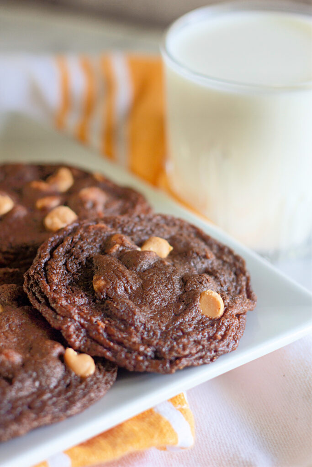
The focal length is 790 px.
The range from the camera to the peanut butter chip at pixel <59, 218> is 28.2 cm.
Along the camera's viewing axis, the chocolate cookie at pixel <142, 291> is 24.9 cm out.
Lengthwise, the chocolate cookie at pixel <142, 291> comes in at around 7.1 cm.
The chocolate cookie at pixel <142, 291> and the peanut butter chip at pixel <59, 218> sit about 5.0 cm from each other.
